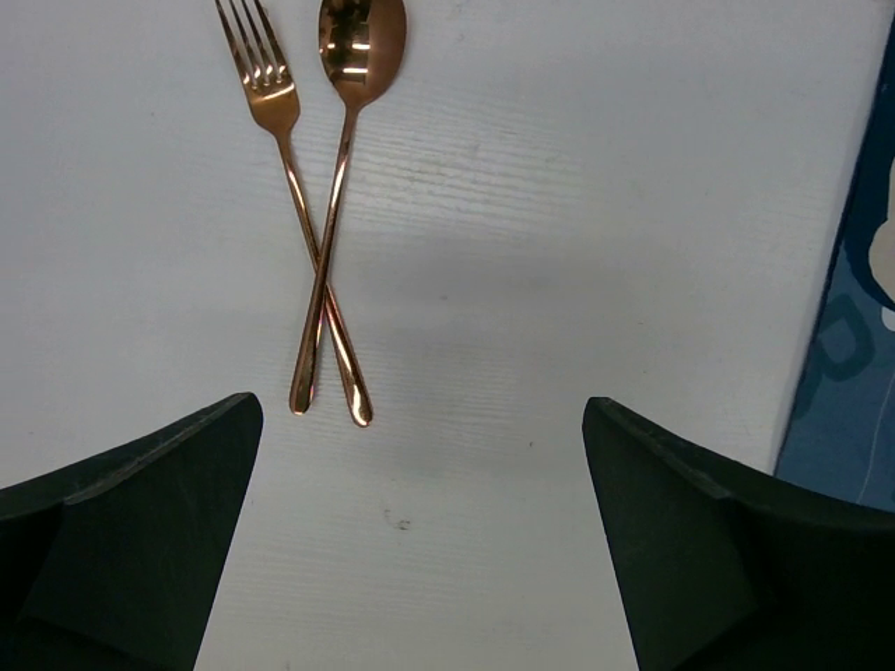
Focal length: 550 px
- After a top-bottom mirror of this image, would the fork at (271, 94) sit in the right or left half?
= left
- With pixel x growing to the right, is the fork at (271, 94)'s x-coordinate larger or smaller than the gripper's in the camera image?
= smaller
